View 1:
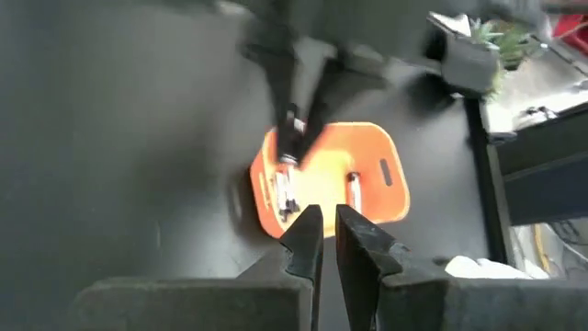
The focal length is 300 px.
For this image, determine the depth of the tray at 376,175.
0.358 m, roughly.
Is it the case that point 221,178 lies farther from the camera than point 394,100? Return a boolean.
false
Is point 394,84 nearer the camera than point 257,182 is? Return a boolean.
false
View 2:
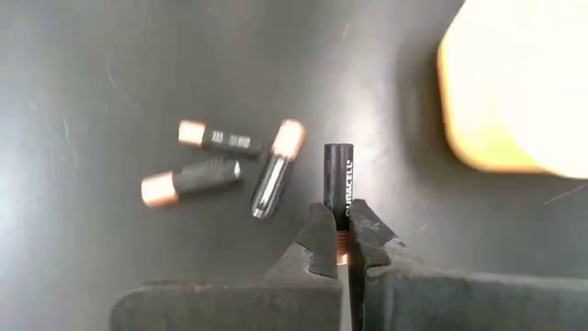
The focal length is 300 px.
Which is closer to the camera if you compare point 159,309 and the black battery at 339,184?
Point 159,309 is closer to the camera.
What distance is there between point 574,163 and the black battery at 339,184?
Estimated: 0.094 m.
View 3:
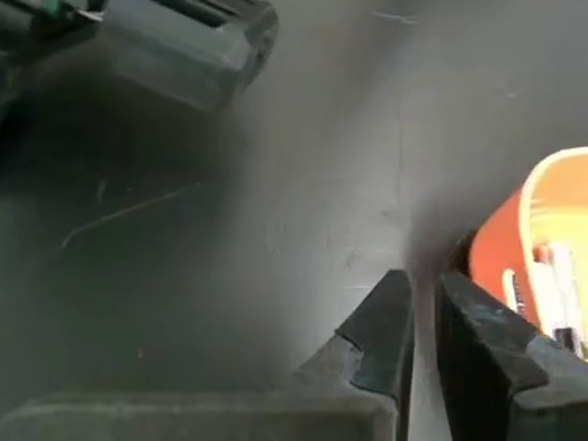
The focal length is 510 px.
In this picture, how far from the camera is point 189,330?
Somewhere near 0.191 m.
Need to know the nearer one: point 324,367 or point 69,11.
Point 324,367 is in front.
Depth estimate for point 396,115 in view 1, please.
The camera is 0.464 m from point 396,115 in view 1.
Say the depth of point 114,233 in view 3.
Maybe 0.201 m.
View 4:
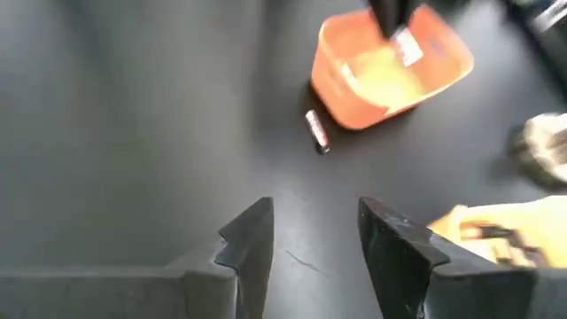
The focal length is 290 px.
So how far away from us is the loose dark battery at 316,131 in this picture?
It's roughly 0.300 m from the lens.
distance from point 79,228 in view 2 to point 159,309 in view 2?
Roughly 0.158 m in a straight line.
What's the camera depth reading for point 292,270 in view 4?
Its depth is about 0.233 m.
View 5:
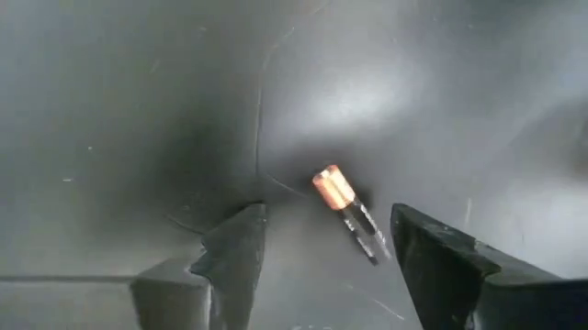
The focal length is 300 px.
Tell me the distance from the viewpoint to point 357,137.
0.106 m.
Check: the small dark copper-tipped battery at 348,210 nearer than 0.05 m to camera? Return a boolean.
false
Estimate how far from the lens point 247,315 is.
I'd estimate 0.085 m.
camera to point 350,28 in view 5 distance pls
I'd estimate 0.099 m.
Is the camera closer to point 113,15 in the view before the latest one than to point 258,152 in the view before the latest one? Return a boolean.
false
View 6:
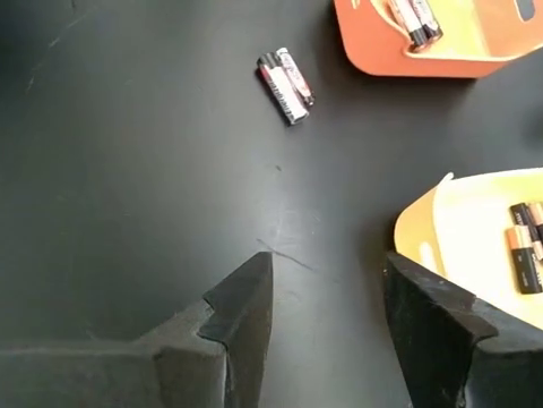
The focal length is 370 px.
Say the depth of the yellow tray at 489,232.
Approximately 0.251 m.
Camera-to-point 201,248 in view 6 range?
Approximately 0.206 m.
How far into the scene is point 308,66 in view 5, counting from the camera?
Point 308,66 in view 5 sits about 0.098 m away.
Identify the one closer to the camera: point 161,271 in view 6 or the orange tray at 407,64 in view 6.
Should be point 161,271 in view 6.
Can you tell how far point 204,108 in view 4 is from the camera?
0.287 m.
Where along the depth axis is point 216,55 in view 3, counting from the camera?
0.132 m.
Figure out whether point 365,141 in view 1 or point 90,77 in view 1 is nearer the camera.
That would be point 90,77 in view 1.
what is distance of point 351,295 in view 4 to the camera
About 0.239 m.
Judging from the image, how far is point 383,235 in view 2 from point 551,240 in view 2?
Straight line: 0.151 m.
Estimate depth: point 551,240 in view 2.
The camera is 0.165 m from point 551,240 in view 2.
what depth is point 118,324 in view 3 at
Point 118,324 in view 3 sits about 0.191 m away.
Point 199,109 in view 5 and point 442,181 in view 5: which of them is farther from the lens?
Point 442,181 in view 5, it's more distant.
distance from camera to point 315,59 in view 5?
Depth: 0.098 m.
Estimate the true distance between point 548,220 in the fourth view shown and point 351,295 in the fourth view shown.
They're about 0.190 m apart.
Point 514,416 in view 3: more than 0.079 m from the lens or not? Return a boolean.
false
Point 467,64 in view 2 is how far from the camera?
It's 0.140 m away.
